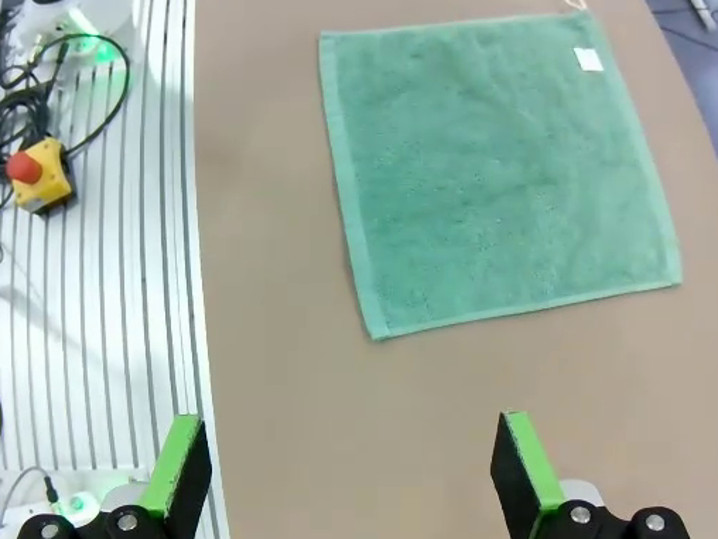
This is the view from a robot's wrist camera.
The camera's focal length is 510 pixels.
How much larger is the depth of point [225, 54] than that of point [436, 307]? Report lengths in cm.
=> 7.5 centimetres
For this image, determine the depth of point [621, 201]. Report lengths in cm.
=> 48.2 centimetres
How far off is point [383, 457] from whoever took this picture? Report lengths in cm.
=> 42.0 centimetres
What distance separates point [499, 333] from the camera? Report lengths in cm.
=> 44.9 centimetres
